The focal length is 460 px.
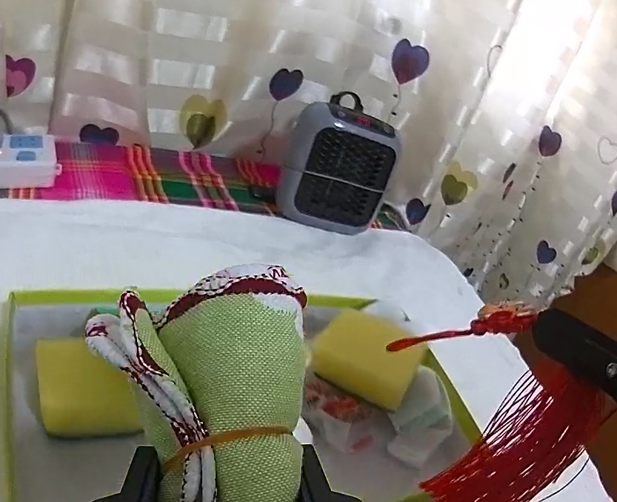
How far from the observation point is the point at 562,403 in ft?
0.528

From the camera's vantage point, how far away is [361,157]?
46.6 cm

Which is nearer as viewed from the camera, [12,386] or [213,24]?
[12,386]

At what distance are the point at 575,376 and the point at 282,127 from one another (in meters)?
0.476

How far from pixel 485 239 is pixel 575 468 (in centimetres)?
63.2

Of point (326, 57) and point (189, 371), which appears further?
point (326, 57)

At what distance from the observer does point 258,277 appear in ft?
0.399

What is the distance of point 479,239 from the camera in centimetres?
91.1

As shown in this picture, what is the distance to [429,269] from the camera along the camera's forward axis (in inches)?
20.36

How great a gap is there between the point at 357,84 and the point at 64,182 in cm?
38.3

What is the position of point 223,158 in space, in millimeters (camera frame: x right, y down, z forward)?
(-104, -119, 566)

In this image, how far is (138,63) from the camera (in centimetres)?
43.5

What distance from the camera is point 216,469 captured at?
0.291 feet

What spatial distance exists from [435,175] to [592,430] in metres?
0.532

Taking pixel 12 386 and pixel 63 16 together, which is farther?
pixel 63 16

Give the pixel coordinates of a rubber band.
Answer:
(235, 434)

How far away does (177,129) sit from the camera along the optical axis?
523mm

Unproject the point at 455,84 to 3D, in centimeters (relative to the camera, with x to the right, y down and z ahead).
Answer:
(20.7, -23.3, 58.2)
